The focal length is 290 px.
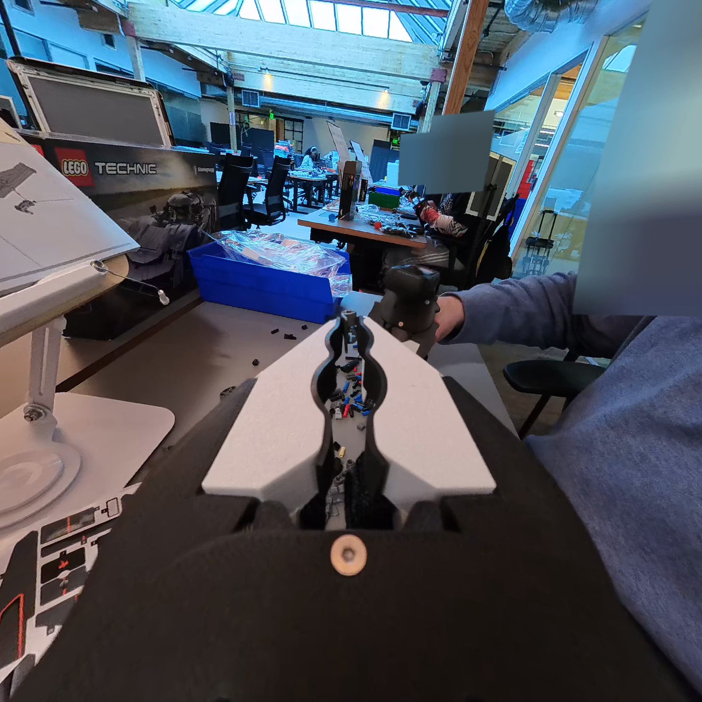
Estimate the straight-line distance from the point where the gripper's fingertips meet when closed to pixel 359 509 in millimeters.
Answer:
217

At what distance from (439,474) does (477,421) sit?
0.021m

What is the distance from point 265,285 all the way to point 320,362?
0.507 m

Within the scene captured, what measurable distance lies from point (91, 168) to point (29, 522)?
40.6 cm

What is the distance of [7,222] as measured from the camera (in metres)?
0.222

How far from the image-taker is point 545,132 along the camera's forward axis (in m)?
4.185

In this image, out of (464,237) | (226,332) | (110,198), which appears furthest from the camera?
(464,237)

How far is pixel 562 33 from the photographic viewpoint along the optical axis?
3.743 metres

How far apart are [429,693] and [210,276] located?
0.641m

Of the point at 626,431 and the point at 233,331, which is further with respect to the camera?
the point at 233,331

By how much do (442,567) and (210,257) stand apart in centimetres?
61.4

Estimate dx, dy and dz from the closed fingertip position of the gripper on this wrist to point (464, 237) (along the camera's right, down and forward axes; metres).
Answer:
(0.736, -0.721, 1.765)

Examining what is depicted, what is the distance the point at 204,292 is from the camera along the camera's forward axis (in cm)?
60.5

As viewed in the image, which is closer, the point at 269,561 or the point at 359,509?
the point at 269,561

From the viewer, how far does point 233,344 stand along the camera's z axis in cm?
49.8

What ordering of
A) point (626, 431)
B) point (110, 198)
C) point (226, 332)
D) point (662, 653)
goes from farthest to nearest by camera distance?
point (226, 332)
point (110, 198)
point (626, 431)
point (662, 653)

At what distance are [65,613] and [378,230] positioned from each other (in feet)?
6.073

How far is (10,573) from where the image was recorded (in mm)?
208

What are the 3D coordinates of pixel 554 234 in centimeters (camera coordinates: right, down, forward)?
(255.4, -146.0, 370.4)

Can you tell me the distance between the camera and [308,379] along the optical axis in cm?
9.4

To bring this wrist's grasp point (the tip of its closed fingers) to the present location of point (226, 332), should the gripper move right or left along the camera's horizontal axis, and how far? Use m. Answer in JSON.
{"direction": "left", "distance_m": 0.224}

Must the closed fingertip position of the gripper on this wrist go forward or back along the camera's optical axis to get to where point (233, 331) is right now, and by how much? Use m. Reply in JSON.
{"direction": "forward", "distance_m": 0.380}

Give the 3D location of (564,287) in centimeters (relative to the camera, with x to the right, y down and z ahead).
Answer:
(32.7, -9.7, 45.1)

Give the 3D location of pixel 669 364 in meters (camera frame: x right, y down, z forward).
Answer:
(0.303, 0.013, 0.280)

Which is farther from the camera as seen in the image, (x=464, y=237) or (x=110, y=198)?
(x=464, y=237)

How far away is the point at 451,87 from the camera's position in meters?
3.235

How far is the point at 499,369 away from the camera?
2.026 meters
